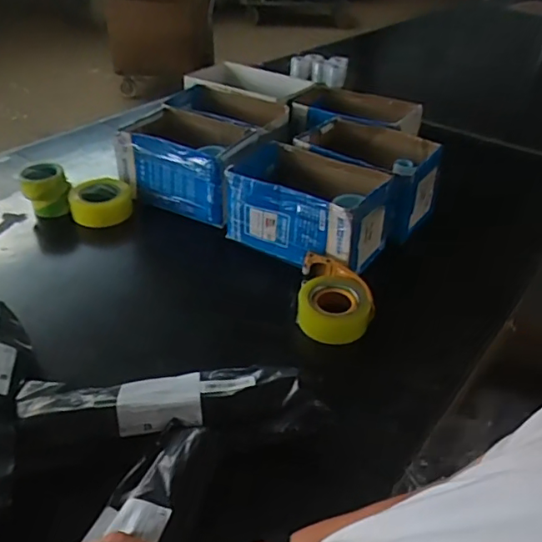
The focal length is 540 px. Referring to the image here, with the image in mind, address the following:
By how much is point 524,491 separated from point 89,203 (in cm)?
104.8

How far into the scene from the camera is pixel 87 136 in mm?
1491

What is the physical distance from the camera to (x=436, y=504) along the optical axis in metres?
0.275

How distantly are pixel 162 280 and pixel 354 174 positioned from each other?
0.428 metres

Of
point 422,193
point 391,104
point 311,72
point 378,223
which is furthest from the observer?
point 311,72

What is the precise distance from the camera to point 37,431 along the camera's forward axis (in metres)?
0.656

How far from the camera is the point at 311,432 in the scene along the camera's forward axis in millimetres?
677

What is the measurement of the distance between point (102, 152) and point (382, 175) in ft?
2.493

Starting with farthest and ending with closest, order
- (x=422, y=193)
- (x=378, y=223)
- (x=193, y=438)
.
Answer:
(x=422, y=193) > (x=378, y=223) > (x=193, y=438)

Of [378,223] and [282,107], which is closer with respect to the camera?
[378,223]

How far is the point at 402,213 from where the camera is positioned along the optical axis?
1.066m

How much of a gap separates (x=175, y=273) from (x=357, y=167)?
412mm

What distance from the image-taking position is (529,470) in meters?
0.253

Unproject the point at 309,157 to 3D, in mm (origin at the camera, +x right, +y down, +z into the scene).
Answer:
(77, -227, 1082)

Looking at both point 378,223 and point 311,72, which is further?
point 311,72

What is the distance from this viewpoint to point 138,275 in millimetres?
1021

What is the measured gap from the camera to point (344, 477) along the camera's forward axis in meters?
0.671

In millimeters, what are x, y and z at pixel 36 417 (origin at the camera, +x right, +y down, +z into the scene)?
(-286, 178, 660)

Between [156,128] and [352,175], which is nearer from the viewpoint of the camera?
[352,175]

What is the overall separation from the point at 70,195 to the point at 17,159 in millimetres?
310

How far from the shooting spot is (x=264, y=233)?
1.023m

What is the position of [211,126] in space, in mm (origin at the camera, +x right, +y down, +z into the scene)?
(-135, -327, 1224)

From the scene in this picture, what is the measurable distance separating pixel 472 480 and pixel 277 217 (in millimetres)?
752
